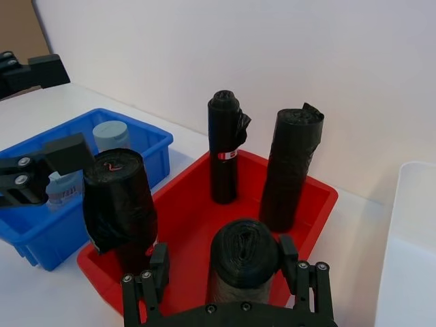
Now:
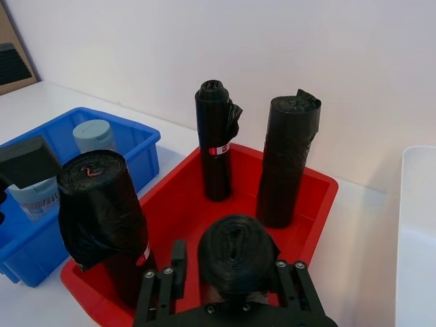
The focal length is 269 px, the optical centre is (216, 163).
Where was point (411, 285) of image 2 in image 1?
[403, 294]
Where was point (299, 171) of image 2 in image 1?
[301, 179]
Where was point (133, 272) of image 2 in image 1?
[143, 260]
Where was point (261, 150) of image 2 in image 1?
[266, 157]
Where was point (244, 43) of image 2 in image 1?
[256, 56]
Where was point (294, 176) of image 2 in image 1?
[296, 183]
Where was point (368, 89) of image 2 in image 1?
[372, 106]
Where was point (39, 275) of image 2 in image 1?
[55, 260]
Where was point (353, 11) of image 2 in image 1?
[360, 33]
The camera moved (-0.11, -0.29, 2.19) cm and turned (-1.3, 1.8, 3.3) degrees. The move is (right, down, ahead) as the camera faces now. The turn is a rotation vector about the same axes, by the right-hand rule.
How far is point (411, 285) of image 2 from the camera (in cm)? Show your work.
In image 1: (403, 294)
Lens distortion: small
Without the rotation = (403, 294) rotated by (1.3, -1.8, -3.3) degrees = (396, 274)
Parallax in x = 396 − 411 = -15 px
Pixels from centre = 396 − 216 = 180 px
Depth = (focal length × move right − pixels from centre × move ahead) / parallax = (269 × (-0.11) − 180 × 2.19) / (-15) = (-29.59 − 394.2) / (-15) = -423.79 / (-15) = 28.3 cm
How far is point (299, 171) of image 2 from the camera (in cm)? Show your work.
In image 1: (301, 179)
Lens distortion: small
Without the rotation = (301, 179) rotated by (1.3, -1.8, -3.3) degrees = (292, 168)
Parallax in x = 292 − 299 = -7 px, too small to triangulate
Depth ≈ 28.2 cm
